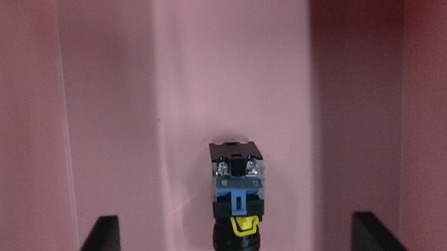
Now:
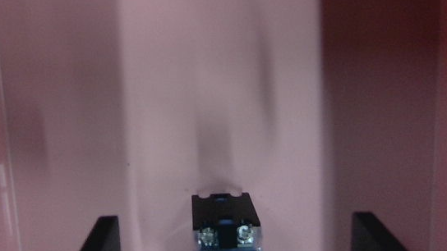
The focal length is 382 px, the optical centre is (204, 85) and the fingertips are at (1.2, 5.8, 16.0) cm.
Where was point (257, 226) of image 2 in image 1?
[260, 160]
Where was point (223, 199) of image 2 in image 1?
[234, 145]
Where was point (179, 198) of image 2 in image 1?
[199, 147]
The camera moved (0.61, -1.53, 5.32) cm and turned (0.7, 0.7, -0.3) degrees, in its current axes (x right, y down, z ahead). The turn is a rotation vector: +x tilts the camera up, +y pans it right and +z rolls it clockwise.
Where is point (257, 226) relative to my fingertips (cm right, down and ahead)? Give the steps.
Match in image 1: (260, 160)
Lens distortion: small
Without the rotation = (260, 160) rotated by (-0.7, -0.7, 0.3) degrees = (255, 165)
Shift in y = 165 - 226 = -61 px
Pixels from centre = 165 - 85 = 80 px
Depth = (focal length · move down - pixels from centre · move ahead) / shift = (382 · (-1.53) - 80 · 5.32) / (-61) = (-584.46 - 425.6) / (-61) = -1010.06 / (-61) = 16.6 cm
Right of the camera = (x - centre x) · depth / focal length = (257 - 204) · 16.6 / 382 = 2.3 cm
Down from the camera = (y - centre y) · depth / focal length = (226 - 85) · 16.6 / 382 = 6.1 cm
From the fingertips = (right, down, depth) - fingertips = (2.3, 6.1, 16.6) - (1.2, 5.8, 16.0) = (1.1, 0.3, 0.6) cm
Would closing now pinch that exact spot? maybe
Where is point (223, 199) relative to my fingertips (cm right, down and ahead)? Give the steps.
Match in image 1: (234, 145)
Lens distortion: small
Without the rotation = (234, 145) rotated by (-0.7, -0.7, 0.3) degrees = (229, 150)
Shift in y = 150 - 199 = -49 px
Pixels from centre = 150 - 85 = 65 px
Depth = (focal length · move down - pixels from centre · move ahead) / shift = (382 · (-1.53) - 65 · 5.32) / (-49) = (-584.46 - 345.8) / (-49) = -930.26 / (-49) = 19.0 cm
Right of the camera = (x - centre x) · depth / focal length = (223 - 204) · 19.0 / 382 = 0.9 cm
Down from the camera = (y - centre y) · depth / focal length = (199 - 85) · 19.0 / 382 = 5.7 cm
From the fingertips = (right, down, depth) - fingertips = (0.9, 5.7, 19.0) - (1.2, 5.8, 16.0) = (-0.3, -0.1, 3.0) cm
Would closing now pinch that exact spot? no
